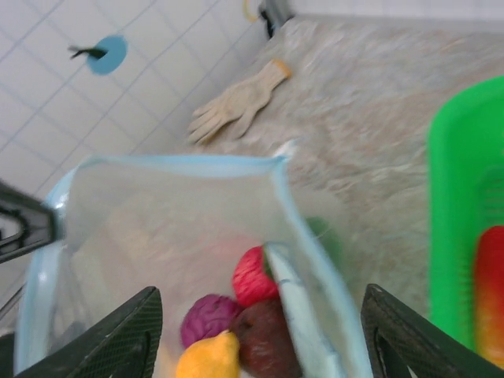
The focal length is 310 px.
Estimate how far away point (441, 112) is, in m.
0.28
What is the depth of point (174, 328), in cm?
41.4
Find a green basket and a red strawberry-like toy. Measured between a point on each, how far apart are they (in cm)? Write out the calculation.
Green basket: pixel (466, 138), depth ~ 29.3 cm
Red strawberry-like toy: pixel (254, 287), depth ~ 31.5 cm
Difference across the image ~ 25.2 cm
Depth difference = 31.5 - 29.3 = 2.2 cm
Straight-line distance = sqrt(difference across the image**2 + depth difference**2) = sqrt(25.2**2 + 2.2**2) = 25.3 cm
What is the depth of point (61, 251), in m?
0.15
